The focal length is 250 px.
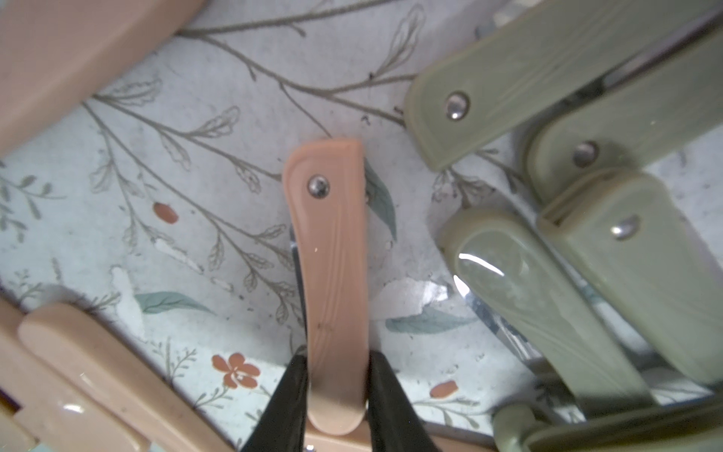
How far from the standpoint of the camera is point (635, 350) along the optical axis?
82mm

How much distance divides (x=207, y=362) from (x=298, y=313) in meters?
0.045

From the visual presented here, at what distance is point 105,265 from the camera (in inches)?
3.53

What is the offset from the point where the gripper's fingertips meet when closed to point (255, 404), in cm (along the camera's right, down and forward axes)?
(-3.7, 2.0, 1.1)

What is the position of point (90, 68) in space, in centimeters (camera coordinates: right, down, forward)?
(-6.8, -3.9, 6.8)

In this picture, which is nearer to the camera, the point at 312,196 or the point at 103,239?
the point at 312,196

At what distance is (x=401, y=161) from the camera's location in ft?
0.229

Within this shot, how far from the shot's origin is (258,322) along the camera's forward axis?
92mm

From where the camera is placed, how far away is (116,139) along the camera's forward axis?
0.074m

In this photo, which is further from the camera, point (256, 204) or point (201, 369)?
point (201, 369)

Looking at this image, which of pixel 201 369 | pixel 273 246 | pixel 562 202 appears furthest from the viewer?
pixel 201 369

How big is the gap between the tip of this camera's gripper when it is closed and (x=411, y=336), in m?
0.028

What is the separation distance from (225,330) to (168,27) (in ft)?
0.292

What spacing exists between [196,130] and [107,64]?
0.087ft

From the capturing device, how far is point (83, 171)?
0.078m

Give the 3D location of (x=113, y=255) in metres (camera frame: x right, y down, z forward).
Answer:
(-0.080, 0.010, 0.088)

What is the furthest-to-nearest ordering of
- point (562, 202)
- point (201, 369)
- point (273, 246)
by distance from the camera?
point (201, 369)
point (273, 246)
point (562, 202)

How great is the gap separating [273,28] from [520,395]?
5.34 inches

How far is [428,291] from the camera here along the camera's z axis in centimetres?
8.2

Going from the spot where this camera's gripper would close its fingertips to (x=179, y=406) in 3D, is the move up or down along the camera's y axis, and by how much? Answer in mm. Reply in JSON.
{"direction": "down", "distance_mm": 22}

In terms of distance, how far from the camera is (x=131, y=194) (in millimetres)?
80

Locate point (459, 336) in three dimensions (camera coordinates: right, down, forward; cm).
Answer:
(4.0, 3.6, 8.7)

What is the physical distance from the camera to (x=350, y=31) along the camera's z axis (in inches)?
2.42

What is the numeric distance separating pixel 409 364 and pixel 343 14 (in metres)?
0.103

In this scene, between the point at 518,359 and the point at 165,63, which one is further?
the point at 518,359

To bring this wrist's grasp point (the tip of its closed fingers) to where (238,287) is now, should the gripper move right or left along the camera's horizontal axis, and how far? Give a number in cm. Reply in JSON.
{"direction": "left", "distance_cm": 3.6}

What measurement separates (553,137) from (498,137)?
0.48 inches
